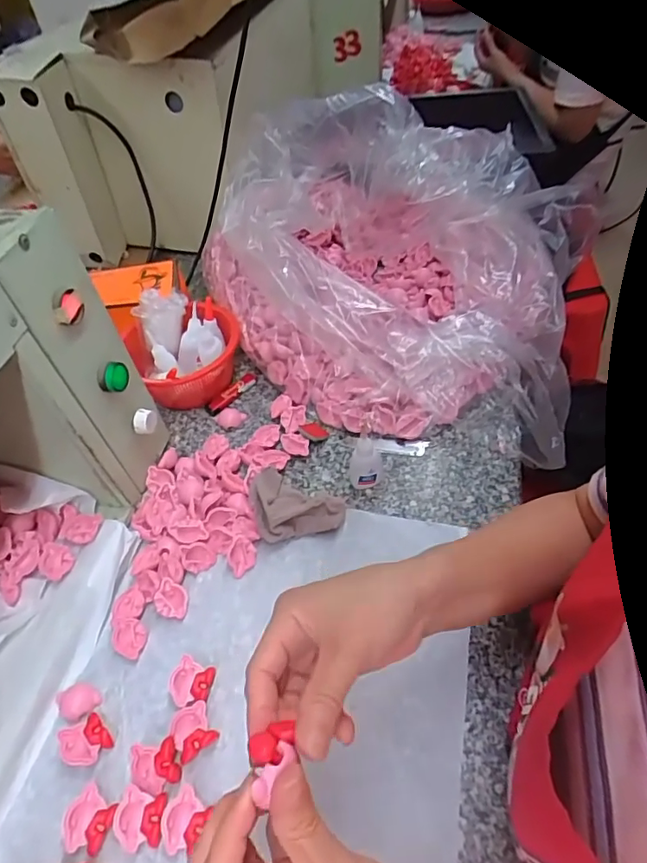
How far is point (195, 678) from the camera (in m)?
0.419
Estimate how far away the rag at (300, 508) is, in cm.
51.5
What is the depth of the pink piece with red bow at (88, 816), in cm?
37.3
